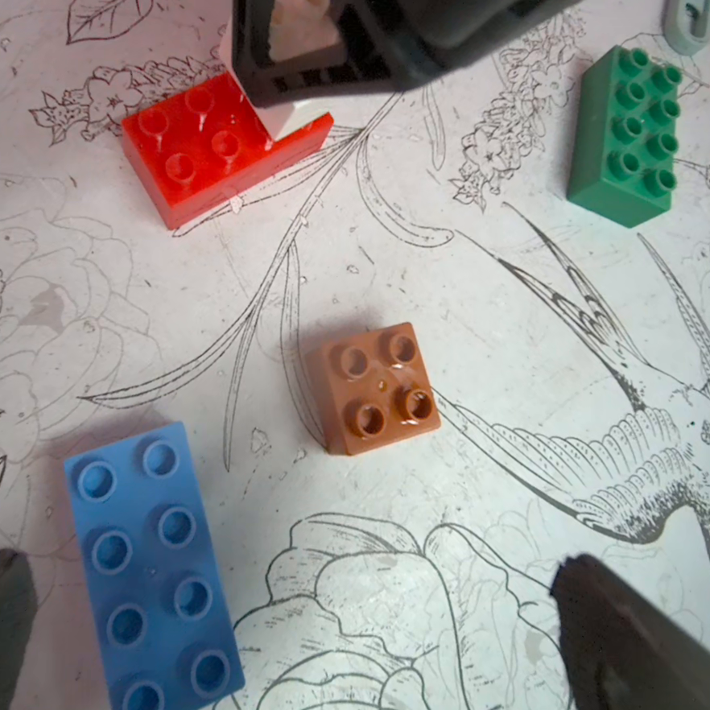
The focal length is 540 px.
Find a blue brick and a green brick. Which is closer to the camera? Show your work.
Blue brick: at (142, 530), depth ~ 14.2 cm
Green brick: at (625, 123), depth ~ 21.8 cm
Comparison: 14.2 < 21.8
Answer: blue brick
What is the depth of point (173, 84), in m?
0.201
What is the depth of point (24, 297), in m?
0.170
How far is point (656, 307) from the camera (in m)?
0.224
